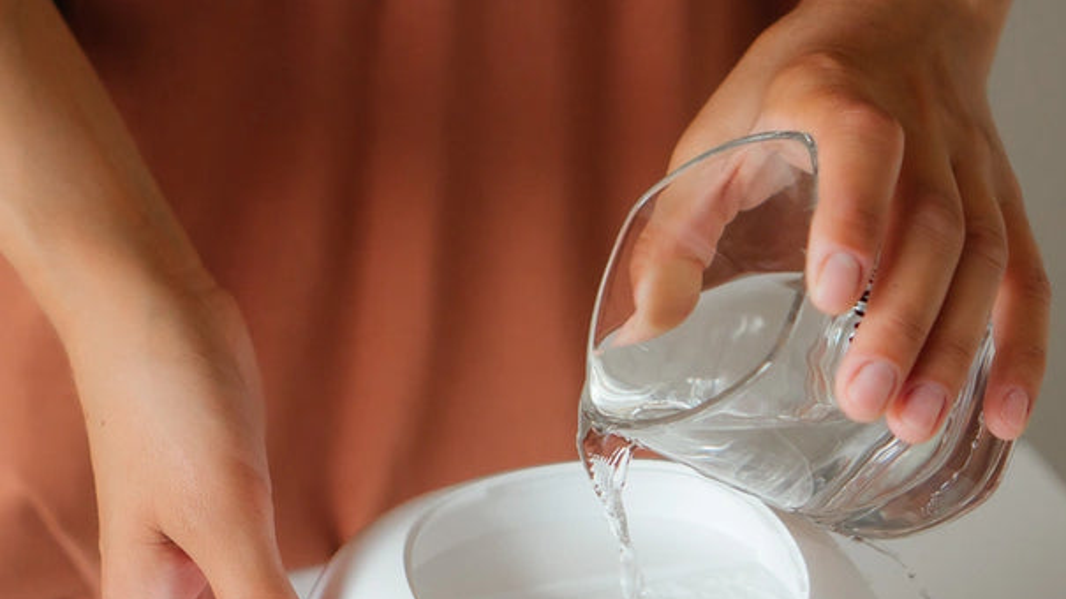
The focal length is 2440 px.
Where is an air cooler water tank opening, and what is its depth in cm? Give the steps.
Position in the image: (571, 575)
Endpoints: (409, 575), (804, 571)
Apparent size = √((804 - 409)² + (575 - 571)²) = 395 px
True size ≈ 9.9 cm
Depth = focal length × true size / apparent size = 2440 × 9.9 / 395 = 61.2 cm
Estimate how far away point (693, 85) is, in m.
0.76
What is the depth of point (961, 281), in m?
0.58
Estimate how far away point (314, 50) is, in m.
0.71
